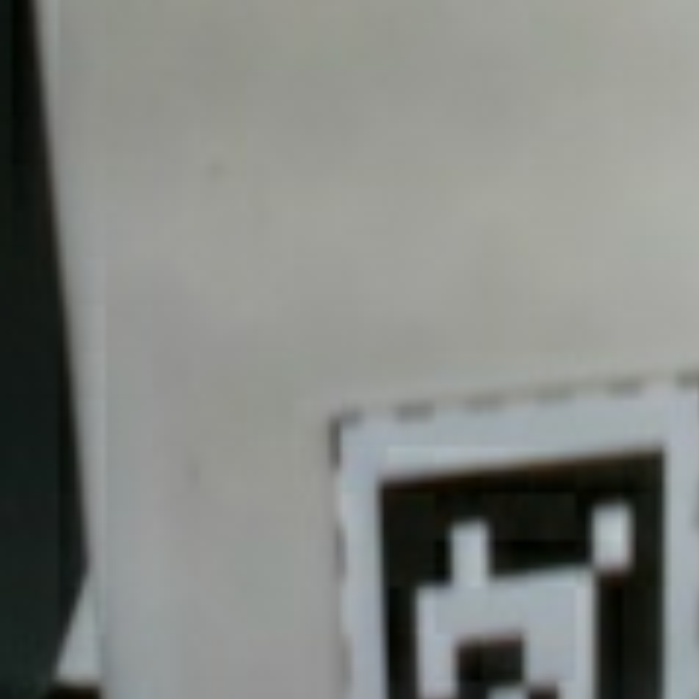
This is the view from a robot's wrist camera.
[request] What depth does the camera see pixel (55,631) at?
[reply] 10.2 in
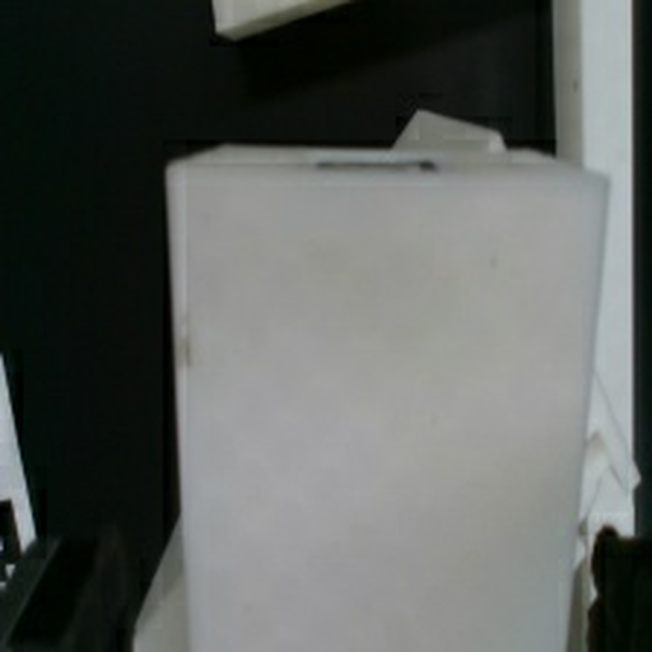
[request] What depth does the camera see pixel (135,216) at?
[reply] 9.6 in
